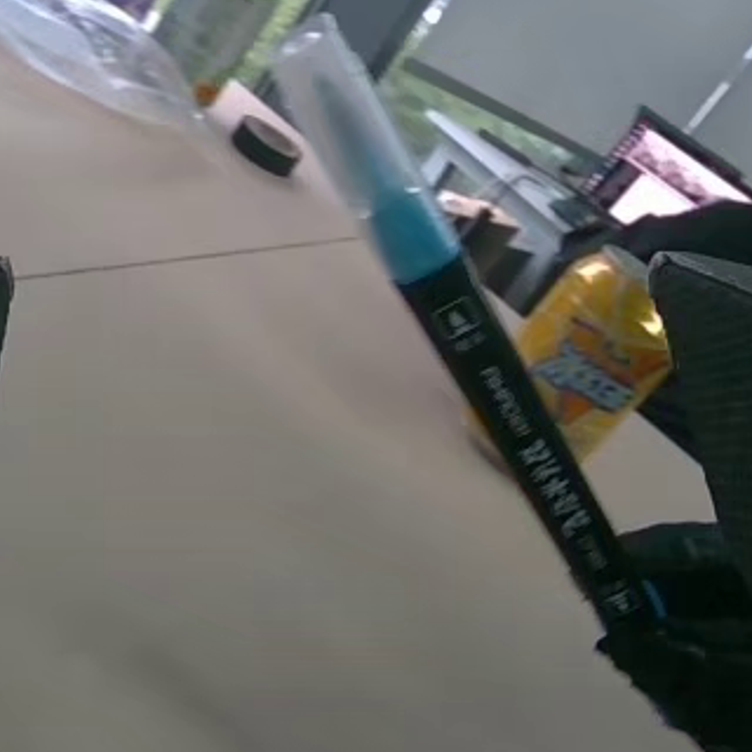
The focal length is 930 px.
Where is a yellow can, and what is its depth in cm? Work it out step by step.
Position in the image: (591, 344)
Opposite edges: (546, 299), (646, 395)
Apparent span = √((646 - 546)² + (395 - 299)²) = 139 px
Actual span ≈ 6.1 cm
Depth = focal length · actual span / apparent span = 930 · 6.1 / 139 = 40.8 cm
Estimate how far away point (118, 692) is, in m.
0.20
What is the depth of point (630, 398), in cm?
40.4
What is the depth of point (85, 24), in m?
0.51
